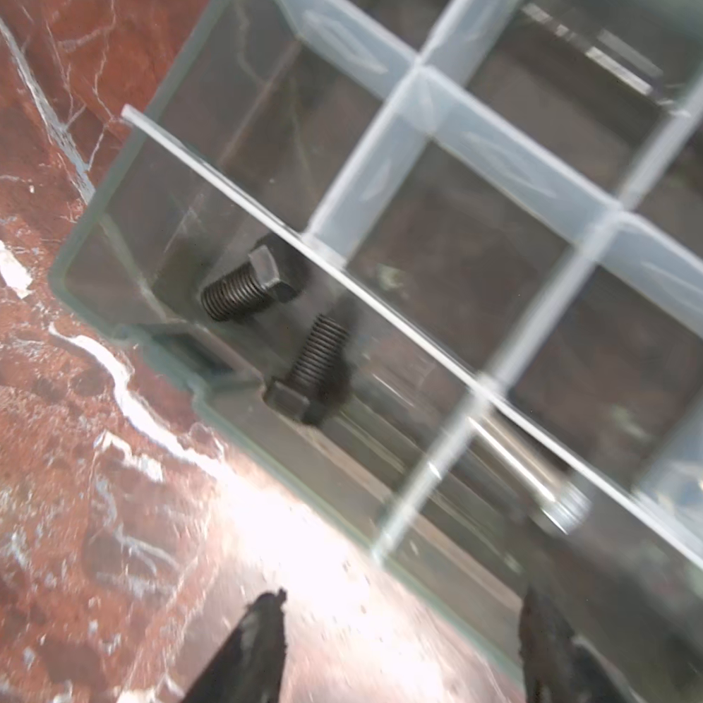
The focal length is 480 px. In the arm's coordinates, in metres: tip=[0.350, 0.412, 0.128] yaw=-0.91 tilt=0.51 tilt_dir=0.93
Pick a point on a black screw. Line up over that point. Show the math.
Black screw: pixel (294, 394)
Going straight down, the gripper lands at: (417, 521)
Gap right in the image ~ -0.051 m
Gap up in the image ~ 0.034 m
Image right, in the arm's axes = (cos(yaw), sin(yaw)) = (cos(-0.91), sin(-0.91)) = (0.614, -0.790)
Image up, in the arm's axes = (-sin(yaw), cos(yaw)) = (0.790, 0.614)
Move = gap right * image right + gap up * image up = -0.051 * (0.614, -0.790) + 0.034 * (0.790, 0.614) = (-0.004, 0.061) m
Target = tip + move = (0.350, 0.412) + (-0.004, 0.061) = (0.346, 0.473) m
Length of the move = sqrt((-0.004)**2 + 0.061**2) = 0.061 m
Already lined up (within 0.02 m)? 0.061 >= 0.02, so no
